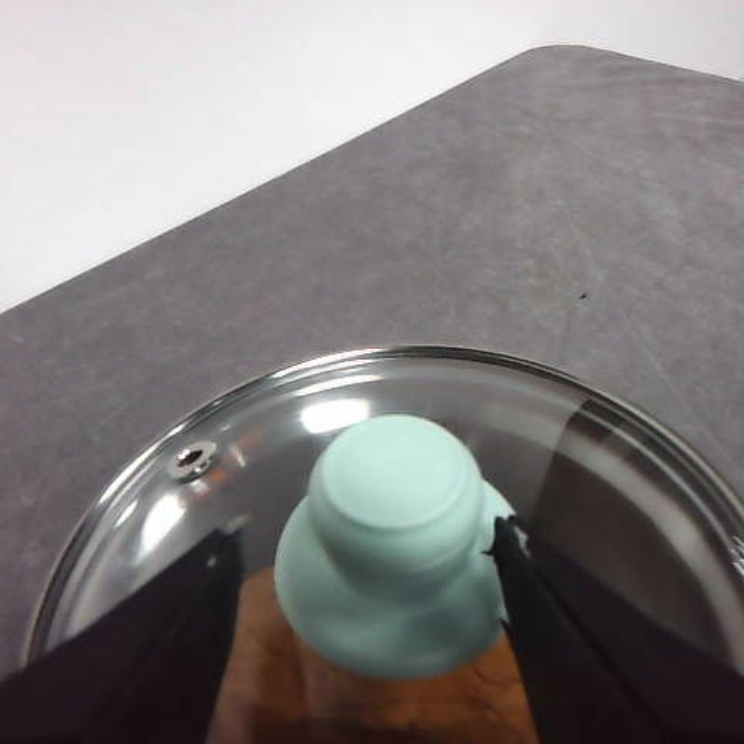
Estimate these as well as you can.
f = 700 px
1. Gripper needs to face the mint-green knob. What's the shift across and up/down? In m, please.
right 0.002 m, up 0.007 m
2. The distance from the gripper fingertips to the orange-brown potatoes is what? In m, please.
0.050 m
